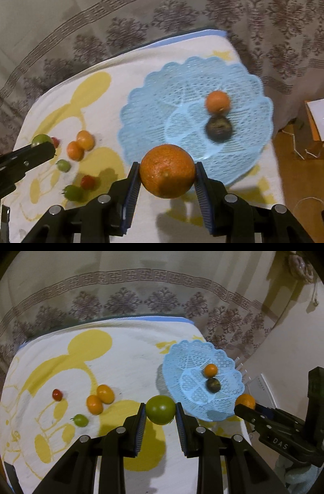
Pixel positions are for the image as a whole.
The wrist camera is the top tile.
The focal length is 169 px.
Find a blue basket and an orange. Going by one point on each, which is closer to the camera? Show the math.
Blue basket: pixel (140, 120), depth ≈ 26.9 cm
Orange: pixel (167, 174), depth ≈ 10.3 cm
Depths: 10.3 < 26.9
Closer: orange
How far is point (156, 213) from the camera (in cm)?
21.2
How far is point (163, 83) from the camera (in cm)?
28.9
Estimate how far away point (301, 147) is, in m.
0.696
